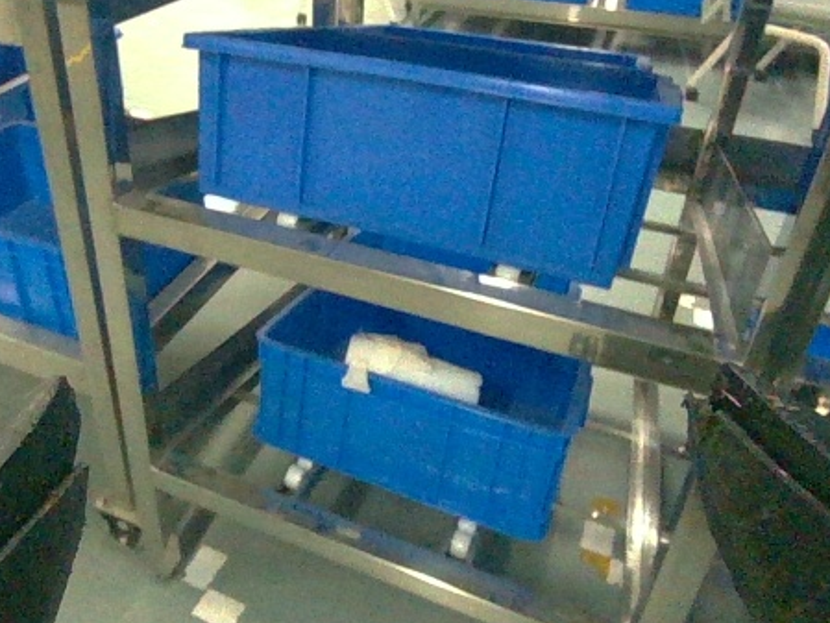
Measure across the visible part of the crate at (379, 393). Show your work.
True size ≈ 40.6 cm
Edge pixels: (258, 353), (564, 455)
Size in the image = √((564 - 258)² + (455 - 353)²) = 323 px
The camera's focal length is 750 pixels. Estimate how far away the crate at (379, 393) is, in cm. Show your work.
Distance = focal length · true size / size in the image = 750 · 40.6 / 323 = 94.3 cm
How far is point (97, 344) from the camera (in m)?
0.97
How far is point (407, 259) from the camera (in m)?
0.72
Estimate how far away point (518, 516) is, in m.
0.93
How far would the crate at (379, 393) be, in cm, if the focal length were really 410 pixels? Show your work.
Distance = focal length · true size / size in the image = 410 · 40.6 / 323 = 51.5 cm
